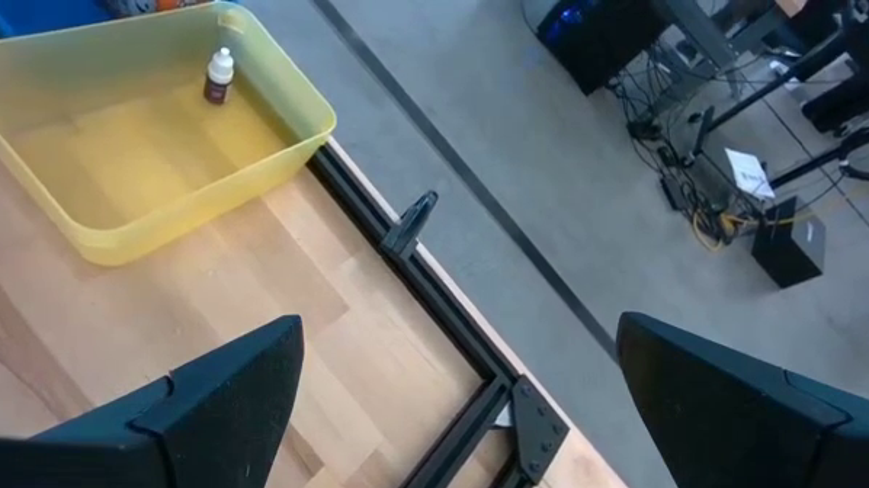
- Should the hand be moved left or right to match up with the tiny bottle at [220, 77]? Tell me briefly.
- Left, judging by the image.
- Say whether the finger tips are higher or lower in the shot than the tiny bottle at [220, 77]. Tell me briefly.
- The finger tips are lower in the shot.
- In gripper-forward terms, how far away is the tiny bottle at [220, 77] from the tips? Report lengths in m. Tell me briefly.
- Roughly 0.280 m.
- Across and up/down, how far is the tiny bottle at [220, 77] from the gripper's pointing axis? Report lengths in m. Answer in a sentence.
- Move 0.165 m to the left and 0.059 m up.
